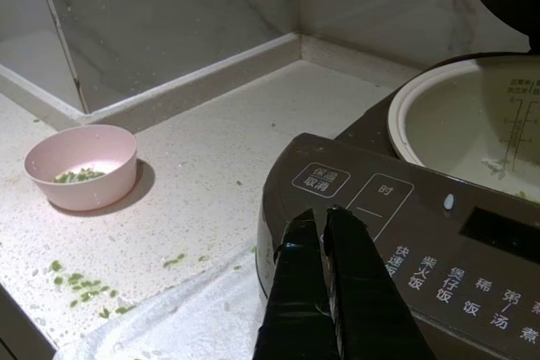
The breadth of the bowl at [95, 146] is about 121 millimetres.
